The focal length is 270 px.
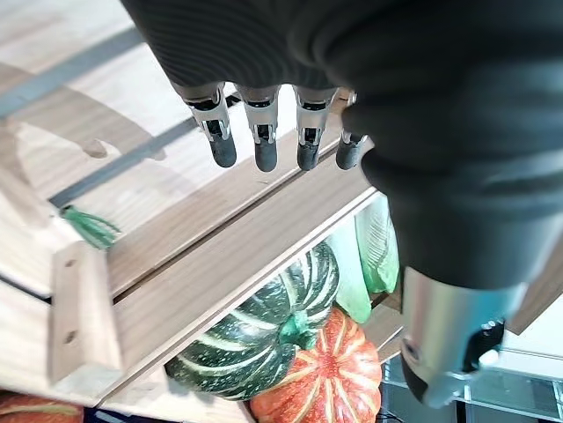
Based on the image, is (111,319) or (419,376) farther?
(111,319)

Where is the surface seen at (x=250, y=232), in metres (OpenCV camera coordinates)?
(-0.031, 0.004, 0.234)

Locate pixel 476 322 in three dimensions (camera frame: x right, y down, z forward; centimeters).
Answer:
(4.2, 2.1, 6.2)

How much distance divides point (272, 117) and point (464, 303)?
0.120m

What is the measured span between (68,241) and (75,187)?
44mm

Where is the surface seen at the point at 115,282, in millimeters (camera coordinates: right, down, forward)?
(-143, 45, 231)

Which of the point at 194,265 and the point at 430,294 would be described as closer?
the point at 430,294

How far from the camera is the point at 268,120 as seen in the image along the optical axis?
143mm

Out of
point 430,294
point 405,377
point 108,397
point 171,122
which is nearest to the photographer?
point 430,294

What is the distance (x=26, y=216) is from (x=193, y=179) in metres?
0.129

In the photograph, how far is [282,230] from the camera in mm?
227

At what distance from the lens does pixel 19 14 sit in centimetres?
15.8

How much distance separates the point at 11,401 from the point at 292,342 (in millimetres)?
289

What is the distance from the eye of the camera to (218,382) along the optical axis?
25.8 cm

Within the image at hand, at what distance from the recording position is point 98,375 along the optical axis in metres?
0.175

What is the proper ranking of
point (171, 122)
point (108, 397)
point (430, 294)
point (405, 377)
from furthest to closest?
point (171, 122) → point (108, 397) → point (405, 377) → point (430, 294)

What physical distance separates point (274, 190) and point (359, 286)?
10.20 inches

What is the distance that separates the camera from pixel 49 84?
184 millimetres

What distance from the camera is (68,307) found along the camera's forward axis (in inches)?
7.41

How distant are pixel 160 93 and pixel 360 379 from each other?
0.427 m

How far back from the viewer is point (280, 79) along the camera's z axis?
82 mm

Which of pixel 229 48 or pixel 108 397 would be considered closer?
pixel 229 48

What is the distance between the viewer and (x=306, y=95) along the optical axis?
12.4cm
